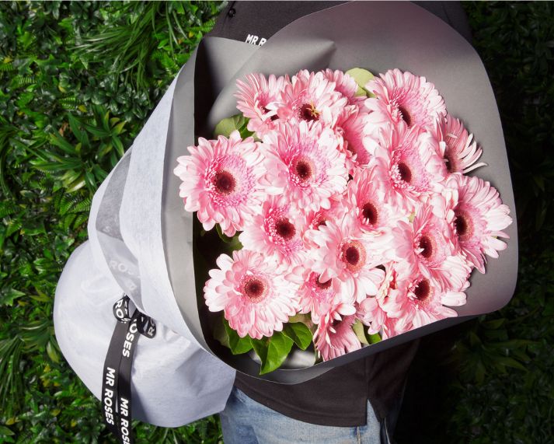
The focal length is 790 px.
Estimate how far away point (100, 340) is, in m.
1.167
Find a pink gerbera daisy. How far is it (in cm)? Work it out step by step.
Location: (222, 181)
Endpoints: (221, 136), (223, 232)
Size in the image = √((223 - 221)² + (232 - 136)²) = 96 px
Physical size ≈ 9.8 cm
Distance = focal length × physical size / size in the image = 790 × 9.8 / 96 = 80.6 cm
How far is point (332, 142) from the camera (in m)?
0.811
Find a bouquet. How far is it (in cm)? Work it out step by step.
Location: (339, 211)
Endpoints: (209, 271), (484, 164)
Size in the image = √((484 - 209)² + (271 - 164)²) = 295 px
Physical size ≈ 30.8 cm
Distance = focal length × physical size / size in the image = 790 × 30.8 / 295 = 82.5 cm
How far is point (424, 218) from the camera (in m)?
0.819
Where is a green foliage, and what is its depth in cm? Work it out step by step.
Location: (272, 351)
Endpoints: (259, 373), (284, 334)
Size in the image = √((284 - 259)² + (373 - 334)²) = 46 px
Physical size ≈ 5.1 cm
Distance = focal length × physical size / size in the image = 790 × 5.1 / 46 = 87.6 cm
